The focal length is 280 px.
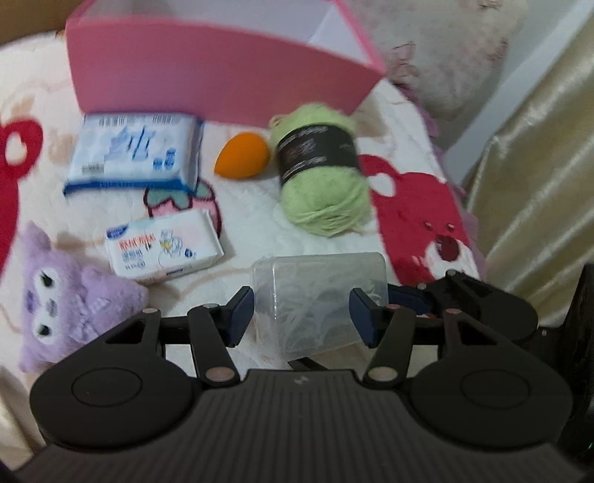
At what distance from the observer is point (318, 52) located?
0.192m

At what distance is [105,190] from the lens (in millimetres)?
188

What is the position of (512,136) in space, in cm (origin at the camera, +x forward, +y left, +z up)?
(46.0, -47.6, 21.2)

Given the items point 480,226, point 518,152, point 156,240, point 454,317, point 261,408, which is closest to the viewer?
point 261,408

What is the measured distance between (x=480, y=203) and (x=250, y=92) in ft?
1.906

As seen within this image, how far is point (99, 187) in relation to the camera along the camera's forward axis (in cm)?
18.4

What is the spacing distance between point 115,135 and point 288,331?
213 mm

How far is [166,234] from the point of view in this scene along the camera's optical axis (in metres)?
0.181

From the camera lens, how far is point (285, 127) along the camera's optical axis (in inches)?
9.03

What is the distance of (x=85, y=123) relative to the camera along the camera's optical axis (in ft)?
0.615

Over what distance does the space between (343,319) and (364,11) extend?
1.404 ft

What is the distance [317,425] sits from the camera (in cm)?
4.5

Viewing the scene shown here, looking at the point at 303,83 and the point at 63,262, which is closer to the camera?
the point at 63,262

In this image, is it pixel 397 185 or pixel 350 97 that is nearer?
pixel 350 97

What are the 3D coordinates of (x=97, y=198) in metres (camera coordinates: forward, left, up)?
(0.183, 0.166, 0.026)

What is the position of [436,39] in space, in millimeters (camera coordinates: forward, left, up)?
(354, -236, 333)

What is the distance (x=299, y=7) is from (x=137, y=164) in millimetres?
313

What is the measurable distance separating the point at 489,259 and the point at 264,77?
0.737 meters

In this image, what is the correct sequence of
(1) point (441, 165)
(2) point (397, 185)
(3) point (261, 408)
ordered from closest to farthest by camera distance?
(3) point (261, 408) → (2) point (397, 185) → (1) point (441, 165)

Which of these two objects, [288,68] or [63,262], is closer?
[63,262]

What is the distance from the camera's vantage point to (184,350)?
16.4 centimetres

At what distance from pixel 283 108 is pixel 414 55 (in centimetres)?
31.3

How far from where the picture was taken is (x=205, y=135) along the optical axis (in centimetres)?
24.7
